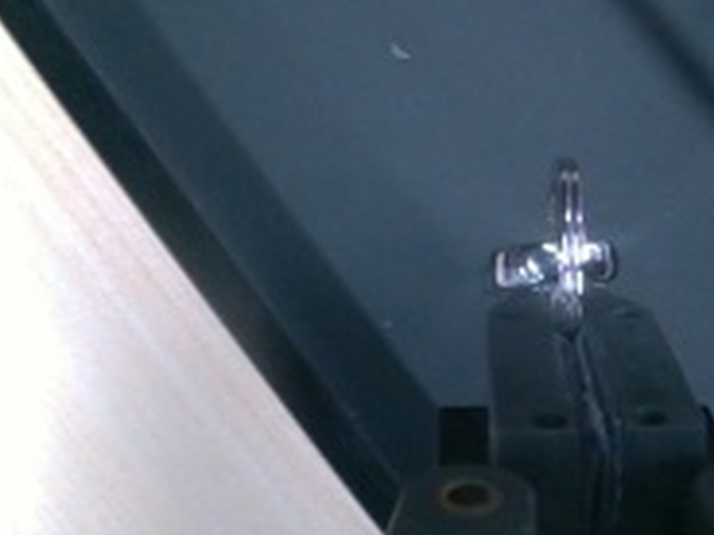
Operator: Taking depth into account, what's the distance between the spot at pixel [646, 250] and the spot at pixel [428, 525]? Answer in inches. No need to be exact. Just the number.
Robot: 5
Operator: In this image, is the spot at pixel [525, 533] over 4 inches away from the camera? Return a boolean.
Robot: False
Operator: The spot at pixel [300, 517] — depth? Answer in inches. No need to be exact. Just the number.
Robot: 7
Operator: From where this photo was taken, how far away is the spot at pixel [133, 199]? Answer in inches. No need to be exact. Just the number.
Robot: 8
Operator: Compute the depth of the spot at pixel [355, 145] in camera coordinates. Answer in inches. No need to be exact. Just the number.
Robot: 7
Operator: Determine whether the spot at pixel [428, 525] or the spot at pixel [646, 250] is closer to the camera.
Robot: spot at pixel [428, 525]
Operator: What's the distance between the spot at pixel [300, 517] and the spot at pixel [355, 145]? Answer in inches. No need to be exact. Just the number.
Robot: 3
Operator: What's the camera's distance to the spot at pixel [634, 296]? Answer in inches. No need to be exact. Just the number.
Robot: 7
